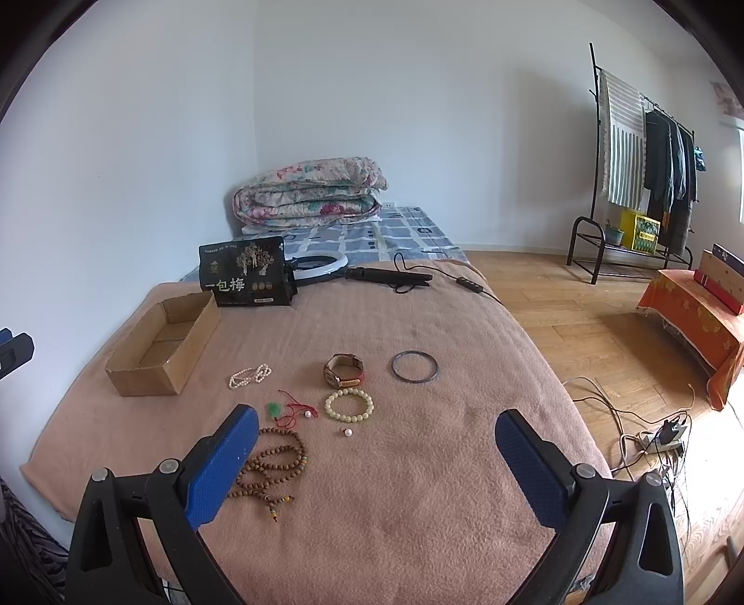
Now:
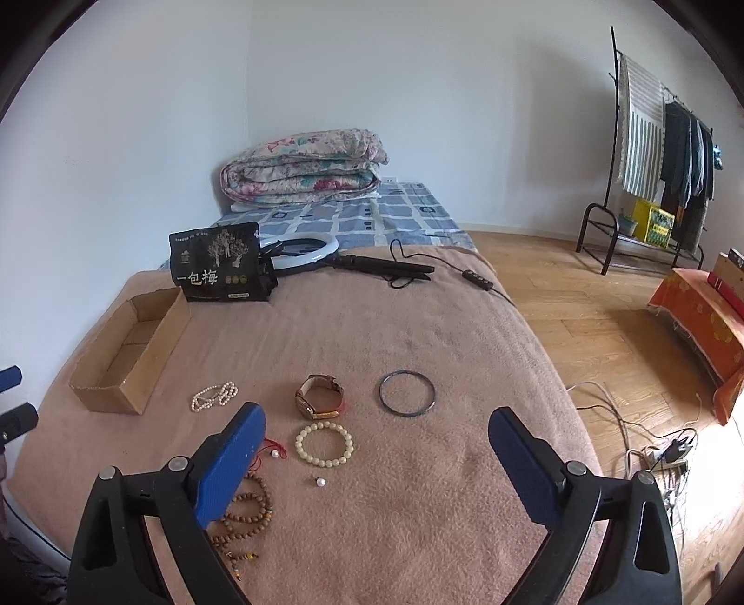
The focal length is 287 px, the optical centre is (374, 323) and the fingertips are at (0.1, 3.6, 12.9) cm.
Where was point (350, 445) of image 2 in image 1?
[371, 404]
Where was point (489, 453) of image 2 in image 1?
[485, 407]
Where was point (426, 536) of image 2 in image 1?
[438, 471]
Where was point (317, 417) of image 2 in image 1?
[343, 385]
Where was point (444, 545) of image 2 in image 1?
[454, 478]
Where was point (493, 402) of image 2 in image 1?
[485, 373]
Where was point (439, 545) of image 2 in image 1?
[450, 478]
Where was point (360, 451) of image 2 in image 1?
[379, 409]
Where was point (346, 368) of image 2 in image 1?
[364, 351]
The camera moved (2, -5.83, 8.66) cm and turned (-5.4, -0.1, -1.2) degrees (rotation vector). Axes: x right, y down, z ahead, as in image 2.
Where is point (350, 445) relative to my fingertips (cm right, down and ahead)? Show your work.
Match in image 1: (371, 404)
Lens distortion: too large to triangulate
Depth ≈ 28.6 cm
Right of the camera ≈ -2.5 cm
Down from the camera ≈ 13.0 cm
From the fingertips = (right, down, depth) - fingertips = (-2.5, 13.0, 28.6) - (0.1, 3.6, 12.9) = (-2.6, 9.4, 15.7) cm
Between the fingers? no
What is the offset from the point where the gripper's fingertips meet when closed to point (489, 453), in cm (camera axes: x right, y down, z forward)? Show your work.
Match in image 1: (485, 407)
Lens distortion: too large to triangulate
Depth ≈ 26.8 cm
Right of the camera ≈ 12.4 cm
Down from the camera ≈ 14.1 cm
From the fingertips = (right, down, depth) - fingertips = (12.4, 14.1, 26.8) - (0.1, 3.6, 12.9) = (12.3, 10.5, 13.9) cm
Between the fingers? no
